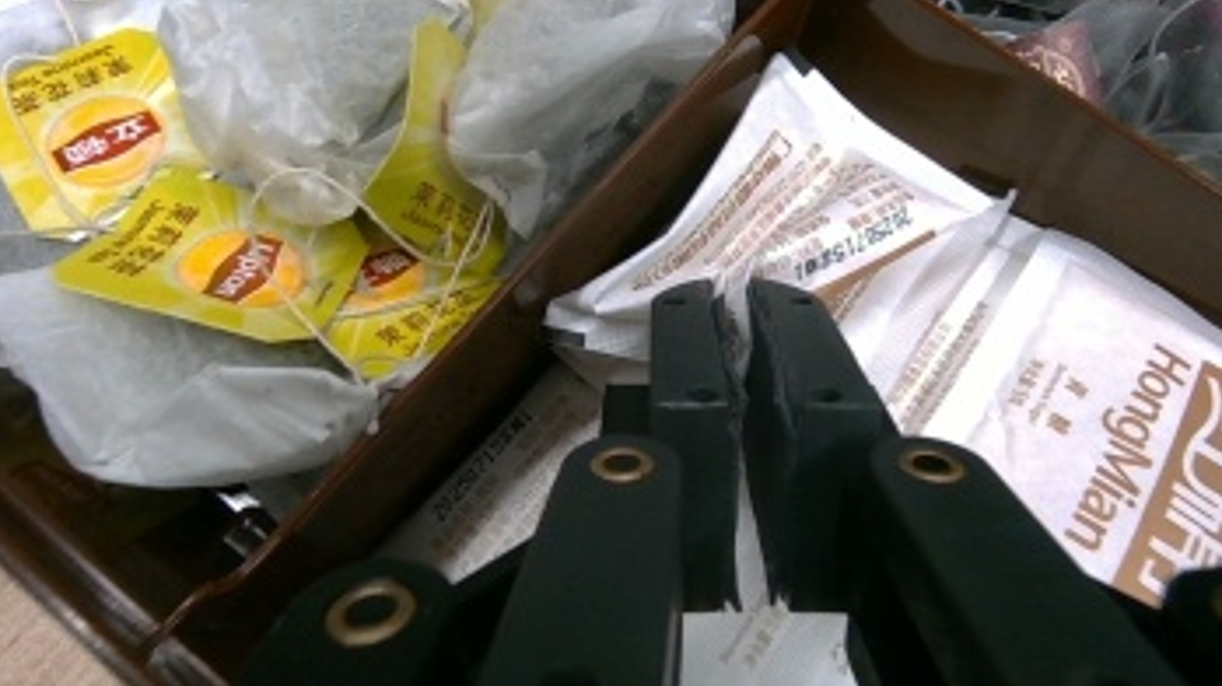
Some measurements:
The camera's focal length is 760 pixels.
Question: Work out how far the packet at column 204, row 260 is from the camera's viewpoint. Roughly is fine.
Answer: Estimated at 10 centimetres.

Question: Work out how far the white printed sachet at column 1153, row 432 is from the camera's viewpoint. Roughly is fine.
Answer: Estimated at 11 centimetres.

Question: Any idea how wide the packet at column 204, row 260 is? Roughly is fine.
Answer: 3 centimetres, roughly.

